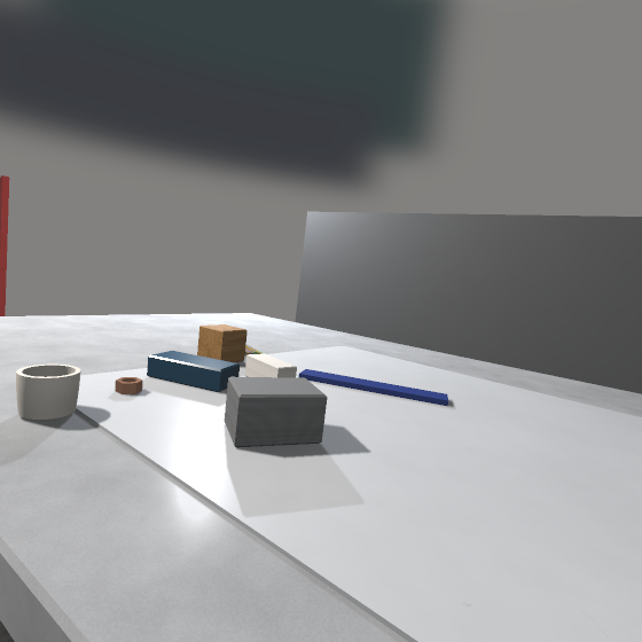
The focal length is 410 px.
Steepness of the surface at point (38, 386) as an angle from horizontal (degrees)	88
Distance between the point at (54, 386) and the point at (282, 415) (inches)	5
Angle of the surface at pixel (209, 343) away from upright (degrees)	0
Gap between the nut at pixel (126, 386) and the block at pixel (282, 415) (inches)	3
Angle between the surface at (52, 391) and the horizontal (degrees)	88
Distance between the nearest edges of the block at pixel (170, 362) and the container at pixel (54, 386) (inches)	3
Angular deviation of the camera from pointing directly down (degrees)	84
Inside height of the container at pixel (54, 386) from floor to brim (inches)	1
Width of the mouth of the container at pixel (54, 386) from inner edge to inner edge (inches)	1
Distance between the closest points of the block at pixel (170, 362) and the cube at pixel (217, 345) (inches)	2
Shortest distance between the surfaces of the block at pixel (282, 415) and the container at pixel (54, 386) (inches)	4
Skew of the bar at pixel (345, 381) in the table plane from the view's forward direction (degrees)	76
